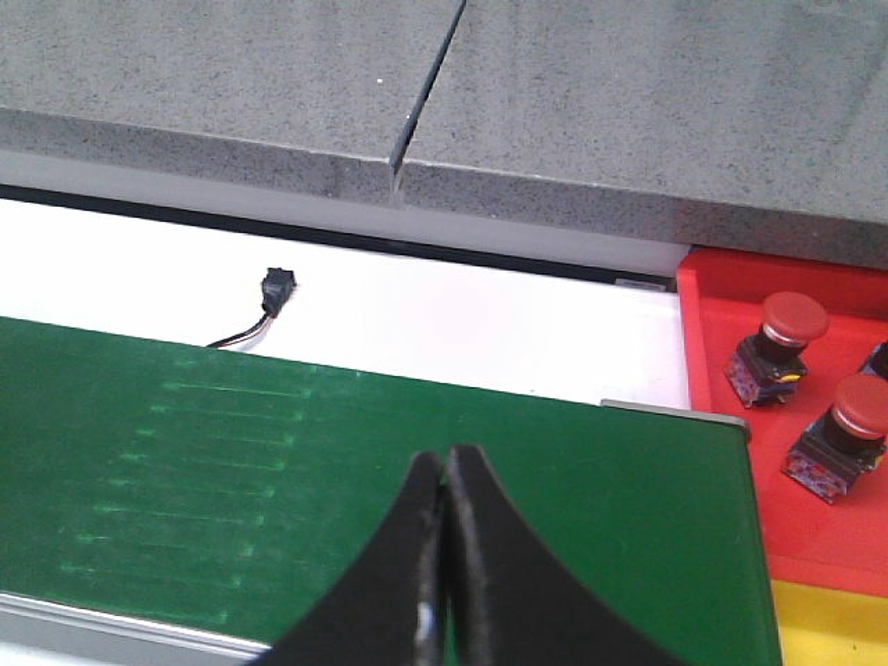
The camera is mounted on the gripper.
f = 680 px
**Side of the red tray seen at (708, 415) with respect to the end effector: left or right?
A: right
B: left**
A

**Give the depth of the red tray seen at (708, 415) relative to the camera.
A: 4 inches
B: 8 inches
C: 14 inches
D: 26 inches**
C

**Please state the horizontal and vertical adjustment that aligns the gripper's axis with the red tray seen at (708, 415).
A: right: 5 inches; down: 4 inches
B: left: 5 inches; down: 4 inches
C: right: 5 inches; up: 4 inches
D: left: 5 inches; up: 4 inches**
A

